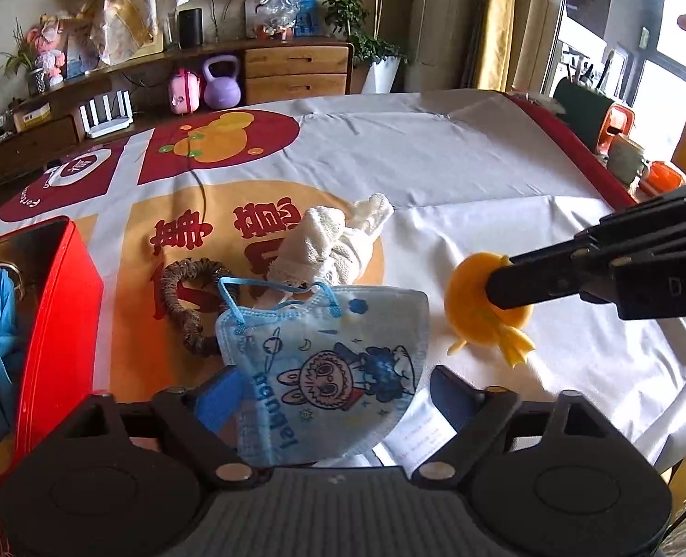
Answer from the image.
### I'm trying to figure out if the red box at <63, 313> or pixel <381, 66> is closer to the camera. Which?
The red box at <63, 313>

### How far is the white knitted cloth at <330, 253> from me, looking through this camera in meters?
Approx. 0.214m

### What depth would a depth sensor at the camera report for the paper slip at <423, 433> in meters?
Approx. 0.157m

### Please tell me the depth of the brown scrunchie at <187, 294> as seen from the camera. (Unit: meters)
Approx. 0.218m

